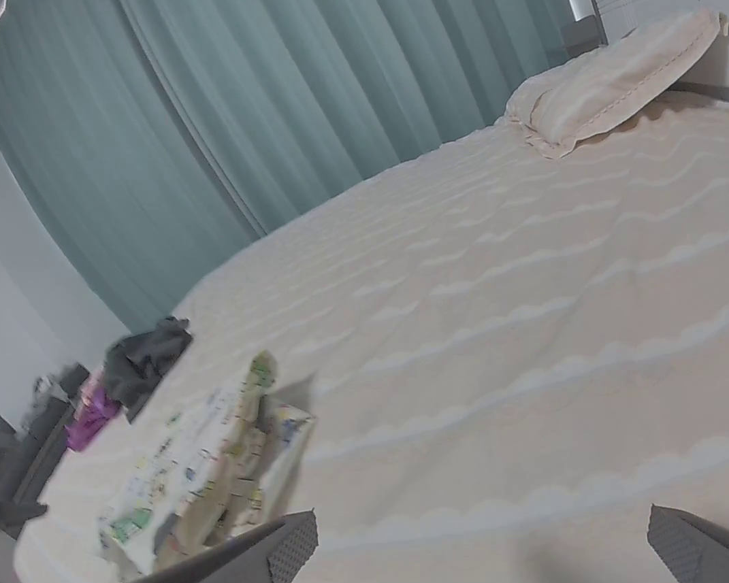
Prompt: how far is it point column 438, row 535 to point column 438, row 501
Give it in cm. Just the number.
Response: 2.0

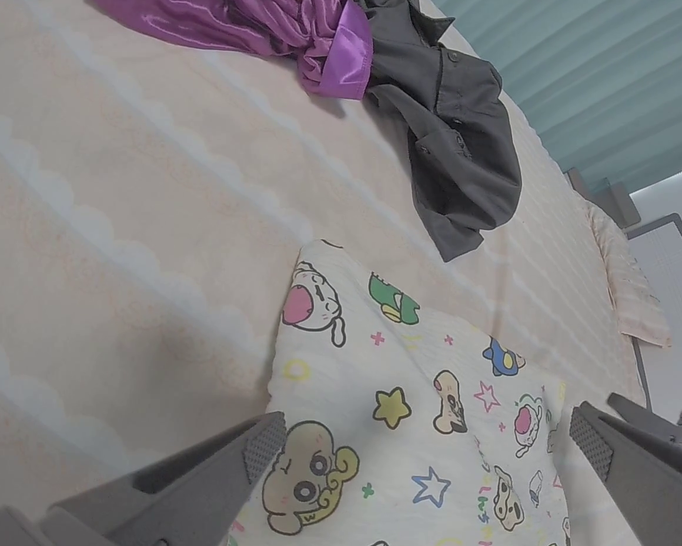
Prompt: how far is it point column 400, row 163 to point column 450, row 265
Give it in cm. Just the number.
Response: 11.8

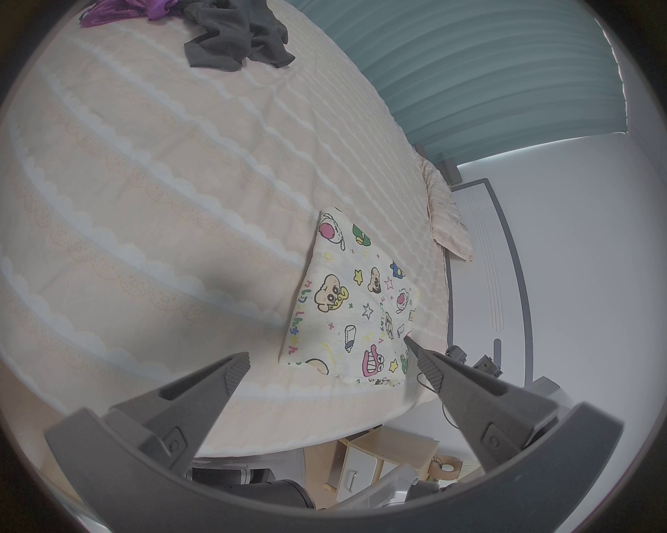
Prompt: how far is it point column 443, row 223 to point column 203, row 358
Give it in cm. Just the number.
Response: 101.8

